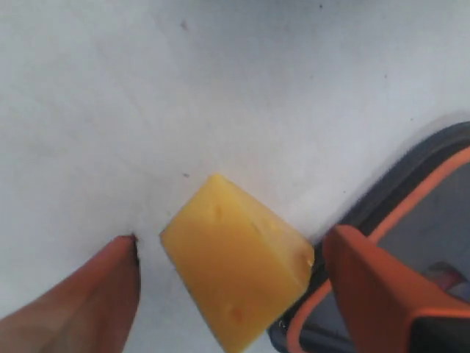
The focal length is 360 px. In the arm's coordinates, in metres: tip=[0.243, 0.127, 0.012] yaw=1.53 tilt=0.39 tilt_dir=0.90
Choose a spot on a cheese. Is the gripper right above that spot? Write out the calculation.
Cheese: at (242, 261)
Where the gripper would land: (238, 262)
Error right in the image ≈ -0.002 m
Error up in the image ≈ 0.010 m
Image right, in the arm's axes = (cos(yaw), sin(yaw)) = (cos(1.53), sin(1.53)) = (0.041, 0.999)
Image up, in the arm's axes = (-sin(yaw), cos(yaw)) = (-0.999, 0.041)
Move = error right × image right + error up × image up = -0.002 × (0.041, 0.999) + 0.010 × (-0.999, 0.041) = (-0.010, -0.002) m
Target = tip + move = (0.243, 0.127) + (-0.010, -0.002) = (0.233, 0.125) m
Length of the move = √((-0.010)² + (-0.002)²) = 0.010 m
Lined up (within 0.02 m)? 0.010 < 0.02, so yes
